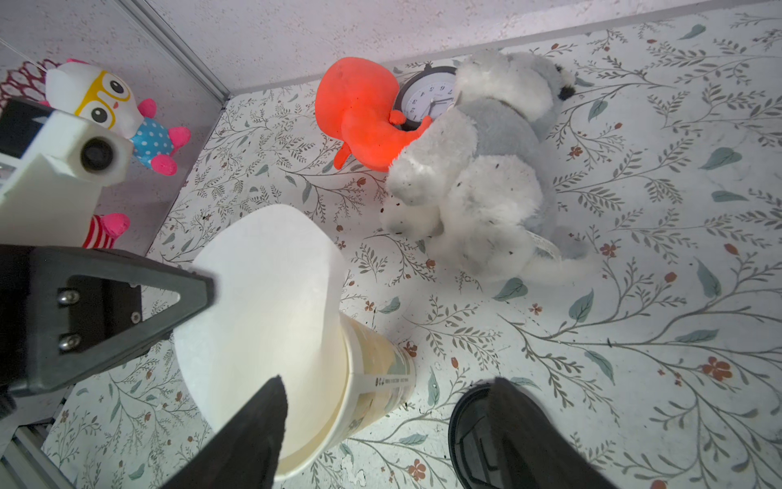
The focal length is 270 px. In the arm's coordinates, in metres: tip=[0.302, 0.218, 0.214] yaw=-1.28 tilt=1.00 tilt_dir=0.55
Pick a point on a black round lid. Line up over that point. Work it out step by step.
Black round lid: pixel (469, 432)
Going straight down, the gripper lands at: (467, 396)
Gap right in the picture ~ 0.001 m
Gap up in the picture ~ -0.025 m
Picture right, in the arm's axes = (cos(yaw), sin(yaw)) = (cos(-1.28), sin(-1.28)) = (0.287, -0.958)
Picture up, in the arm's axes = (-sin(yaw), cos(yaw)) = (0.958, 0.287)
Move = gap right * picture right + gap up * picture up = 0.001 * (0.287, -0.958) + (-0.025) * (0.958, 0.287) = (-0.024, -0.008) m
Goal = tip + move = (0.302, 0.218) + (-0.024, -0.008) = (0.278, 0.210) m
Length of the move = sqrt((-0.024)**2 + (-0.008)**2) = 0.025 m
Lined up before the move (within 0.02 m)? 0.025 >= 0.02, so no
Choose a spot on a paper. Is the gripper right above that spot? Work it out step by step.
Paper: pixel (262, 296)
Going straight down, the gripper lands at: (467, 396)
Gap right in the picture ~ -0.079 m
Gap up in the picture ~ 0.043 m
Picture right, in the arm's axes = (cos(yaw), sin(yaw)) = (cos(-1.28), sin(-1.28)) = (0.287, -0.958)
Picture up, in the arm's axes = (-sin(yaw), cos(yaw)) = (0.958, 0.287)
Move = gap right * picture right + gap up * picture up = -0.079 * (0.287, -0.958) + 0.043 * (0.958, 0.287) = (0.019, 0.088) m
Goal = tip + move = (0.302, 0.218) + (0.019, 0.088) = (0.321, 0.306) m
Length of the move = sqrt(0.019**2 + 0.088**2) = 0.090 m
Lined up (within 0.02 m)? 0.090 >= 0.02, so no
